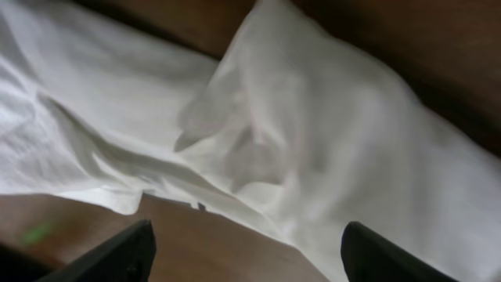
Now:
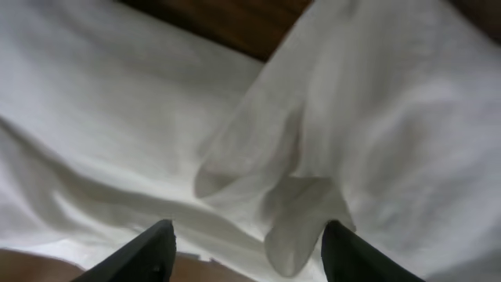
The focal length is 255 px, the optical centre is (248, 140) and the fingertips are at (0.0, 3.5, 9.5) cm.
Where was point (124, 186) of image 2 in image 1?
[136, 150]
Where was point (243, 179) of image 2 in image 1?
[204, 140]
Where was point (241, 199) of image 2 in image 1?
[204, 156]
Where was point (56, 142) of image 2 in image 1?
[95, 119]
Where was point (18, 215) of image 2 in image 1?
[73, 167]
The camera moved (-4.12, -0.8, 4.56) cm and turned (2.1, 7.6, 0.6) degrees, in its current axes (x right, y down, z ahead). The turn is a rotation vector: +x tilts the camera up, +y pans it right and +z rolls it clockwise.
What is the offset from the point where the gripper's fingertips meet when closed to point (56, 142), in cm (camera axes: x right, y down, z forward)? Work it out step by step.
Same point in image 1: (95, 119)
Lens distortion: small
Without the rotation = (95, 119) rotated by (-2.1, -7.6, -0.6) degrees = (45, 129)
Disparity in y = 129 - 142 = -13 px
Pixels from centre = 129 - 140 = -11 px
Depth = (focal length × move down - pixels from centre × move ahead) / disparity = (255 × (-0.8) - (-11) × 4.56) / (-13) = (-204 - (-50.16)) / (-13) = -153.84 / (-13) = 11.8 cm
Right of the camera = (x - centre x) × depth / focal length = (56 - 248) × 11.8 / 255 = -8.9 cm
Down from the camera = (y - centre y) × depth / focal length = (142 - 140) × 11.8 / 255 = 0.1 cm
From the fingertips = (right, down, depth) - fingertips = (-8.9, 0.1, 11.8) - (0.0, 3.5, 9.5) = (-8.9, -3.4, 2.3) cm
Between the fingers? no
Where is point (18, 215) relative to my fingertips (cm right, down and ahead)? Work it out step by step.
Same point in image 1: (73, 167)
Lens distortion: small
Without the rotation = (73, 167) rotated by (-2.1, -7.6, -0.6) degrees = (17, 182)
Disparity in y = 182 - 215 = -33 px
Pixels from centre = 182 - 140 = 42 px
Depth = (focal length × move down - pixels from centre × move ahead) / disparity = (255 × (-0.8) - 42 × 4.56) / (-33) = (-204 - 191.52) / (-33) = -395.52 / (-33) = 12.0 cm
Right of the camera ≈ -11.0 cm
Down from the camera ≈ 3.6 cm
From the fingertips = (right, down, depth) - fingertips = (-11.0, 3.6, 12.0) - (0.0, 3.5, 9.5) = (-11.0, 0.1, 2.5) cm
Between the fingers? no
